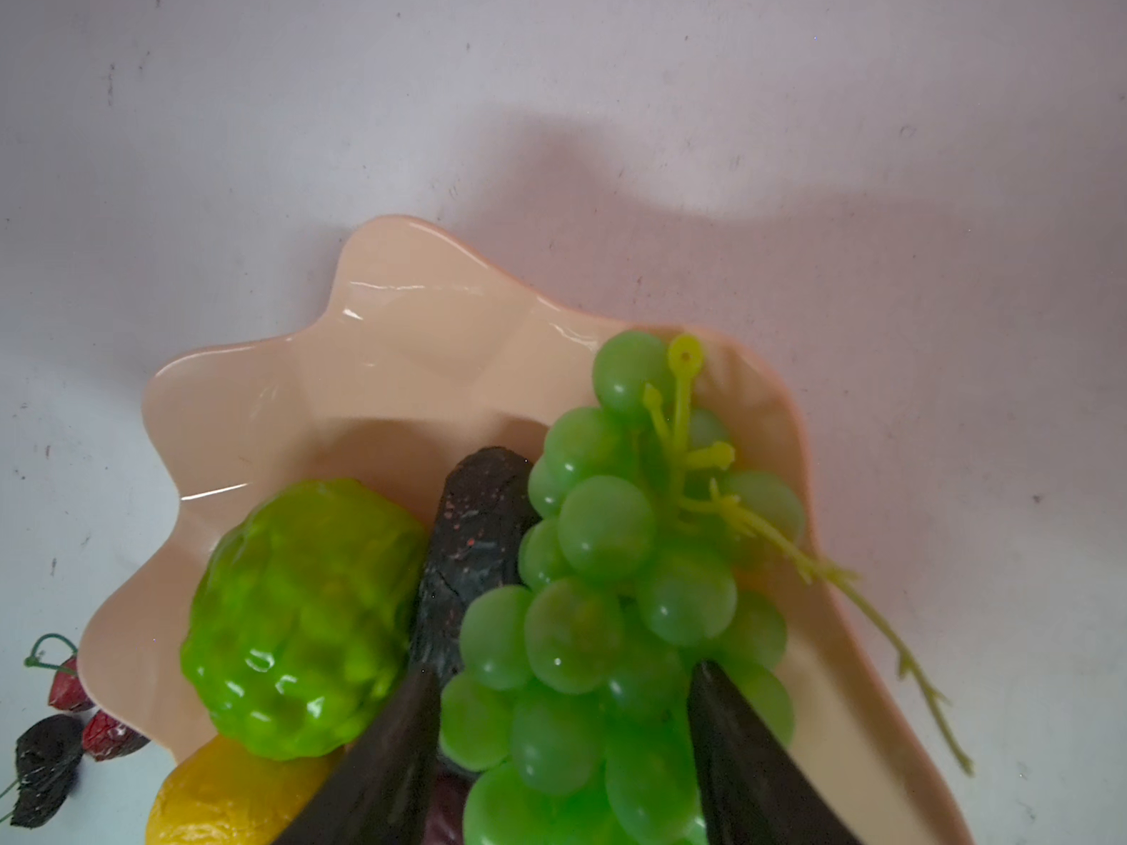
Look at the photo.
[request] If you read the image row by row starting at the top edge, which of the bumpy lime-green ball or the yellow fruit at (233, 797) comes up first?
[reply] The bumpy lime-green ball
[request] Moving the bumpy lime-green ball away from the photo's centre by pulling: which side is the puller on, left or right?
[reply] Left
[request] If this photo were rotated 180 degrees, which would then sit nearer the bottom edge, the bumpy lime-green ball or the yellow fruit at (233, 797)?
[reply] The bumpy lime-green ball
